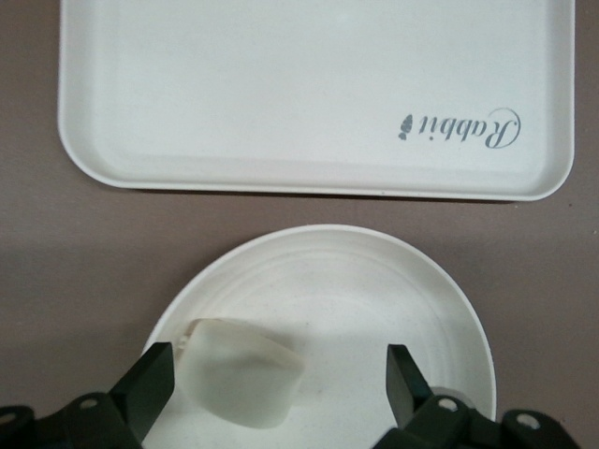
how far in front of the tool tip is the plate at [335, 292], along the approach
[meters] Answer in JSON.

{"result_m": 0.052}

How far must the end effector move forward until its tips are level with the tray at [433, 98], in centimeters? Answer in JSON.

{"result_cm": 7.8}

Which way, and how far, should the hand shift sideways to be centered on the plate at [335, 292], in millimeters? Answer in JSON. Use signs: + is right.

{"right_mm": 30}

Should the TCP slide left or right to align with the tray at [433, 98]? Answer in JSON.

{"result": "right"}

